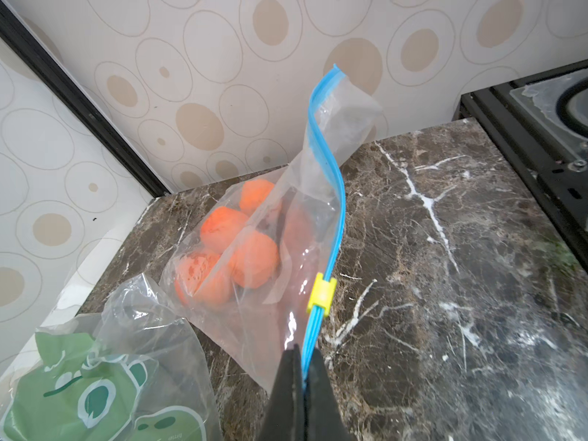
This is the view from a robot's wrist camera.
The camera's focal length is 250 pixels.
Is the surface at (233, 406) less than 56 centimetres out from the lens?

yes

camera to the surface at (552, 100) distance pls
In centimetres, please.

34.7 centimetres

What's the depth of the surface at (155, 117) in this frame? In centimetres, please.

54.5 centimetres

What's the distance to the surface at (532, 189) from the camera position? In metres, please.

0.283 metres

